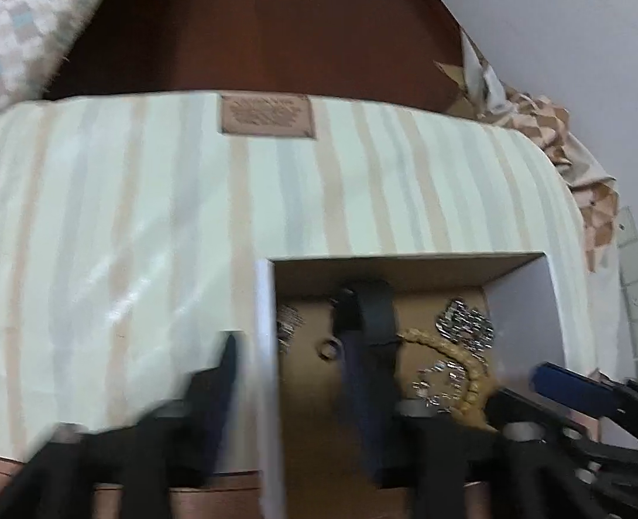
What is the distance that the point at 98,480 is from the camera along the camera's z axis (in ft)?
0.205

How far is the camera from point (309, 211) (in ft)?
0.800

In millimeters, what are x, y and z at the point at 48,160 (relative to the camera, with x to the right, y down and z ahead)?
(-203, -74, 207)

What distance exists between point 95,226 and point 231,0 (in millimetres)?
1139

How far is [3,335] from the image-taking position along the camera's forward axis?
16.4cm

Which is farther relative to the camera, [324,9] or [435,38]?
[435,38]

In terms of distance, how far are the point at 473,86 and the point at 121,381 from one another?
2.807ft

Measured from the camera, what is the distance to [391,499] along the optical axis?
5.82 inches

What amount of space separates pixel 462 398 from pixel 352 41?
1.101m

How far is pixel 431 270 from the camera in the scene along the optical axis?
7.79 inches

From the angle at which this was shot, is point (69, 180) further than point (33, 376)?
Yes

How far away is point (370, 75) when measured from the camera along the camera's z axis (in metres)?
0.955

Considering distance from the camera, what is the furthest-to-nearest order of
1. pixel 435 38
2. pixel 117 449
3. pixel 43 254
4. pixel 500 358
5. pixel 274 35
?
pixel 435 38, pixel 274 35, pixel 500 358, pixel 43 254, pixel 117 449

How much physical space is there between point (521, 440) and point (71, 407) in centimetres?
22.4

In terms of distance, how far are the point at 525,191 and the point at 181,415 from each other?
33.8 centimetres

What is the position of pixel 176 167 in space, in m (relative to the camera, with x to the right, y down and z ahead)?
(-0.099, -0.064, 0.230)

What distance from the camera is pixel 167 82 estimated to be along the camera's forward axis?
787mm

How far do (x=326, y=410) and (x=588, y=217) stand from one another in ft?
2.383

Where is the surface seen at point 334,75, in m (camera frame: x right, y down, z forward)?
(0.052, -0.515, 0.919)

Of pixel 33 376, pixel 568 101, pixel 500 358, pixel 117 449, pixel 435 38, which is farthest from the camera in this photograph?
pixel 435 38

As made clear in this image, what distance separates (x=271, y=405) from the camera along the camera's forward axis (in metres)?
0.134

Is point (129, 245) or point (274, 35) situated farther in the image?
point (274, 35)

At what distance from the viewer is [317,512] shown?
0.139 meters
